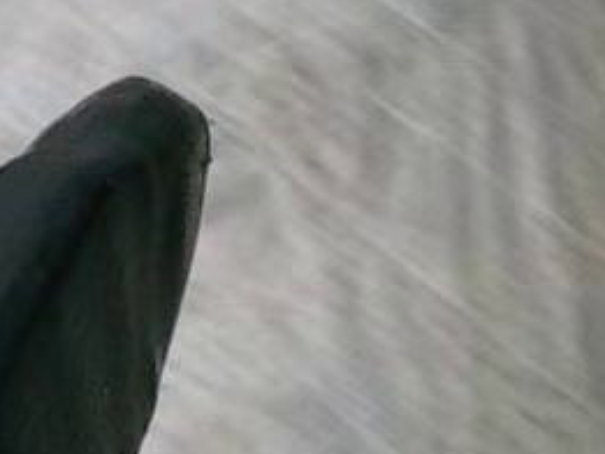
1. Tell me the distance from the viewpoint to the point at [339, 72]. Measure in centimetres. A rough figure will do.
71 cm.
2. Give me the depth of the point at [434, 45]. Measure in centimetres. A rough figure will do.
73 cm.
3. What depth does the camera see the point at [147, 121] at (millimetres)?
90 mm.
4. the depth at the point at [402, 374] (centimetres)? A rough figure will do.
53 cm.
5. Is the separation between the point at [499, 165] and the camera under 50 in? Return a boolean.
True
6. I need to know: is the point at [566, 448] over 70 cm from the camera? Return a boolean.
False
